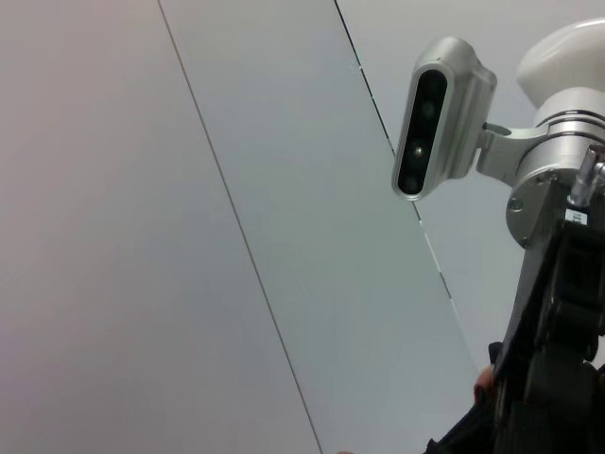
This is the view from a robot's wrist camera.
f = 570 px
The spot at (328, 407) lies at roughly 60 centimeters from the camera.
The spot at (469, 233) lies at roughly 78 centimeters from the camera.
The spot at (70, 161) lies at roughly 48 centimeters from the camera.
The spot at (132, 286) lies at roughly 48 centimeters from the camera.
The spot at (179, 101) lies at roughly 59 centimeters from the camera.
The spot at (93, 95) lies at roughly 52 centimeters from the camera.
